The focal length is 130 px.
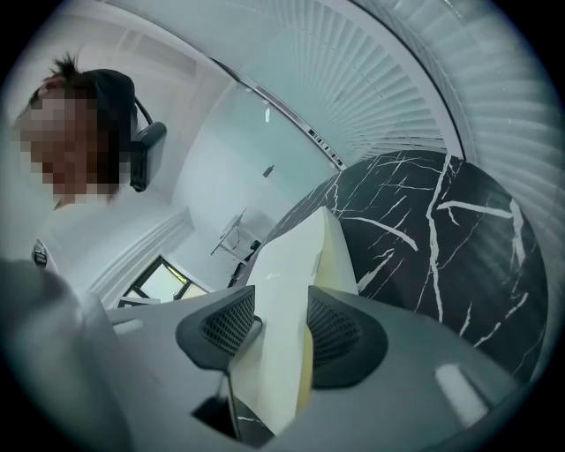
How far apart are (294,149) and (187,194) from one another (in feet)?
8.088

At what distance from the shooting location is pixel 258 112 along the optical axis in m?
1.636

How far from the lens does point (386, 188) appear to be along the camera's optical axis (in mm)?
231

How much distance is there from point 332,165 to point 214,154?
2.011 metres

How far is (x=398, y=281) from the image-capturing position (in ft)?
0.389

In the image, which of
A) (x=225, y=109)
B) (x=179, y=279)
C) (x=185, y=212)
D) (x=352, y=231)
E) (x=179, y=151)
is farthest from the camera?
(x=185, y=212)

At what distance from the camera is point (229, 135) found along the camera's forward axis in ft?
6.088

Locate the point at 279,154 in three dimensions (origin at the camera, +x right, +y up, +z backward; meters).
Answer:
(-0.005, 1.020, -1.917)

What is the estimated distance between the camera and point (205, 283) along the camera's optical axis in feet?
8.622

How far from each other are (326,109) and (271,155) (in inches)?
61.35

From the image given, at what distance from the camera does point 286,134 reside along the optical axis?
69.21 inches

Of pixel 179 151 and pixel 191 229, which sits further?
pixel 191 229

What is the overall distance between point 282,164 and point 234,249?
2350 mm

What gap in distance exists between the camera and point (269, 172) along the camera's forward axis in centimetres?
201.6

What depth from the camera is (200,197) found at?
2601 millimetres

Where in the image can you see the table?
(441, 230)

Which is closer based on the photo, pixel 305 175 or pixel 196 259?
pixel 305 175

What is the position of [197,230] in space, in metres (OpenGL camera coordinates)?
(-2.103, -0.235, -3.095)
